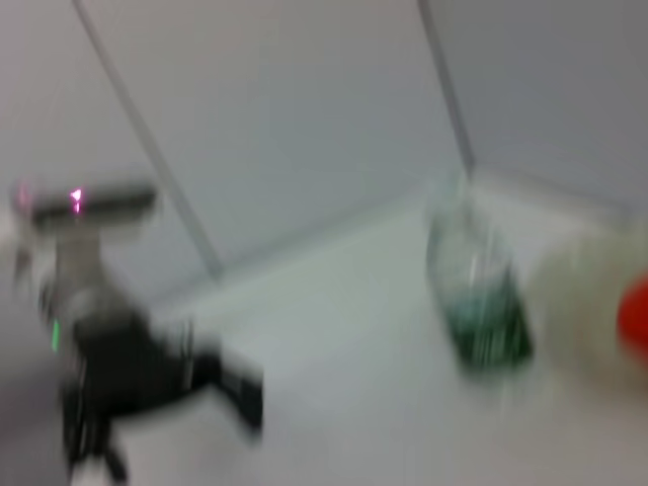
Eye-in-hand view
> Along whichever side is longest, how long is the bottle?
12.7 centimetres
> How wide is the bottle, so I know how far to open the claw?
5.6 centimetres
> how far away is the bottle from the camera in this shot
41.8 centimetres
